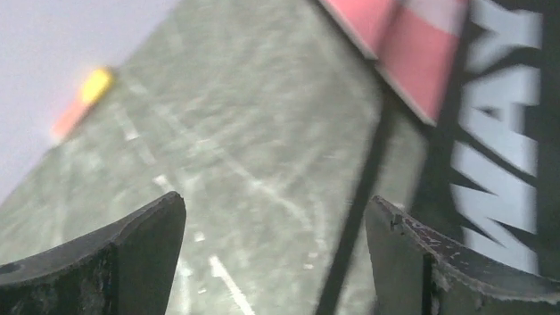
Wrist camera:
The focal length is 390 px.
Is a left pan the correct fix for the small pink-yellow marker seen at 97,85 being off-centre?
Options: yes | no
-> yes
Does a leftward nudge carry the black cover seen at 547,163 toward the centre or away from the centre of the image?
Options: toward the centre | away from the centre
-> toward the centre
